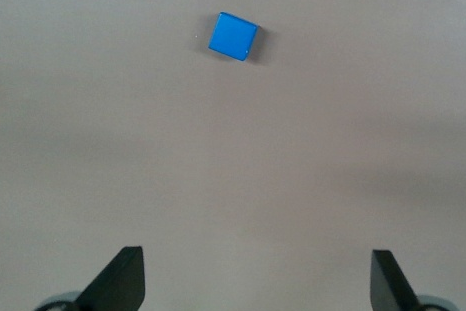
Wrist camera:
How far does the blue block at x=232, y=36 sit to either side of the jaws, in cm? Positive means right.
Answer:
-5.8
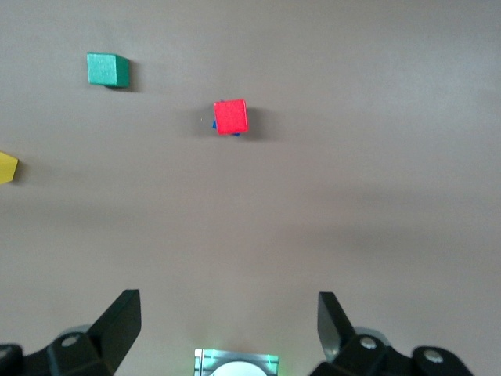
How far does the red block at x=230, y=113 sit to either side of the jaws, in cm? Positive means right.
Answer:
-2.1
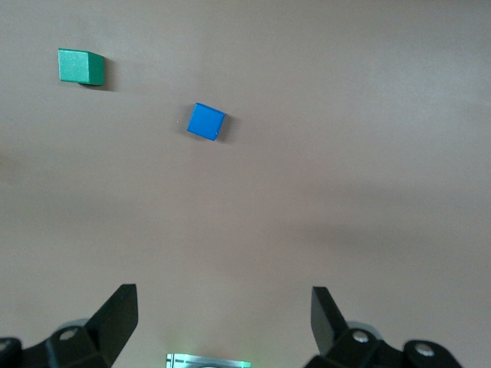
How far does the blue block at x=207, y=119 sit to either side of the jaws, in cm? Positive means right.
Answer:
-5.3
